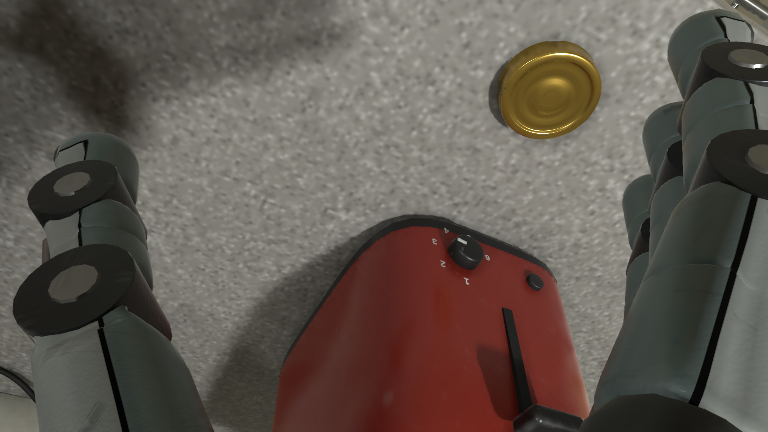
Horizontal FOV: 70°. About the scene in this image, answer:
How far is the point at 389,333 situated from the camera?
0.33 metres

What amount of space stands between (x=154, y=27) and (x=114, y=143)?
216mm

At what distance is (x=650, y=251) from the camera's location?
0.303 feet

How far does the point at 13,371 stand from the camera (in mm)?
536

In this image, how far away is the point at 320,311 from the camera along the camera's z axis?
0.44 metres

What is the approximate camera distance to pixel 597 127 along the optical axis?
345 millimetres

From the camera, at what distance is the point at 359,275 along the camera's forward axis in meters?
0.39

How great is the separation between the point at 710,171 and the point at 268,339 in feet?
1.55

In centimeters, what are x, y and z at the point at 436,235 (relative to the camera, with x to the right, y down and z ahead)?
(3.6, 1.3, 37.6)

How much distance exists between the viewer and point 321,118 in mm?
341

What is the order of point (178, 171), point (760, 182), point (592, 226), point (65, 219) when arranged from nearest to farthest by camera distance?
point (760, 182)
point (65, 219)
point (178, 171)
point (592, 226)

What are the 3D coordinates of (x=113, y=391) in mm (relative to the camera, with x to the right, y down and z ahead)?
(-34, 22, 68)

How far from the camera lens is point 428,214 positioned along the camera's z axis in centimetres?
39.5

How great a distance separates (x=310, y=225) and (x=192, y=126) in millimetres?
109

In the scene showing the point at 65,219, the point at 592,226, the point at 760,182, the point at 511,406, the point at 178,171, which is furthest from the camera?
the point at 592,226

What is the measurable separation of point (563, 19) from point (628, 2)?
3.4 cm

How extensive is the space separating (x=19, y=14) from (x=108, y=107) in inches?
2.55

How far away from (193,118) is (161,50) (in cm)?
4.6

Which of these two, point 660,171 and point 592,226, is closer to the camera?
point 660,171

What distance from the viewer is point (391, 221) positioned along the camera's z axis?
0.40 metres

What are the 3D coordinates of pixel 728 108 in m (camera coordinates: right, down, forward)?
(0.048, -0.015, 0.077)

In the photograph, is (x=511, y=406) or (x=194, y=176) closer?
(x=511, y=406)

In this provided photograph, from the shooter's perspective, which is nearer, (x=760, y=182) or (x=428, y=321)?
(x=760, y=182)
